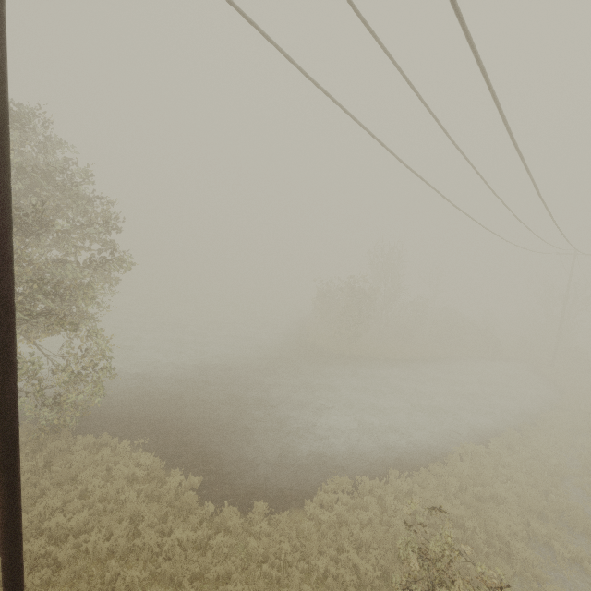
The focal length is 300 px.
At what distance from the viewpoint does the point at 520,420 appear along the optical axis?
18.6 meters

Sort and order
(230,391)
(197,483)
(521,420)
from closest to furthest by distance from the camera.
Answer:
(197,483) < (230,391) < (521,420)

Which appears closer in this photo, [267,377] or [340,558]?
[340,558]

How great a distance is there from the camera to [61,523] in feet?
25.3

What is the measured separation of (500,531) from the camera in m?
9.43

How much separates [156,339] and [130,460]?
14539 millimetres

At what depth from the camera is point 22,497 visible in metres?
8.18

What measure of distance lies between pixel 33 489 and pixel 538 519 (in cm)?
1676

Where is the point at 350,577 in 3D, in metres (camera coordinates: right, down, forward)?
(1.36, 6.96, 7.29)

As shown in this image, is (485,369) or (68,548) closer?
(68,548)

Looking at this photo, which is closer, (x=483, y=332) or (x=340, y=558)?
(x=340, y=558)

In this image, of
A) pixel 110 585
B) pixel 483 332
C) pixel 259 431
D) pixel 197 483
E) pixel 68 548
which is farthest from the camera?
pixel 483 332

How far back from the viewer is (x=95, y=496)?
28.6ft

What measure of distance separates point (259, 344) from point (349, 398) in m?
9.99

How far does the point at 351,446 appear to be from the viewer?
44.5 ft

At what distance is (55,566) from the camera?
6.98 meters

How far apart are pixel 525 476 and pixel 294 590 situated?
11.3 m

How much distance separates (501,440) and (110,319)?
30.5 metres

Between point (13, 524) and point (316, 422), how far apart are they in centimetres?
1231

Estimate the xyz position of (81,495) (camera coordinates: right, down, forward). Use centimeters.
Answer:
(-654, 612, 905)

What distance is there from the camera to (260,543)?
7836 mm
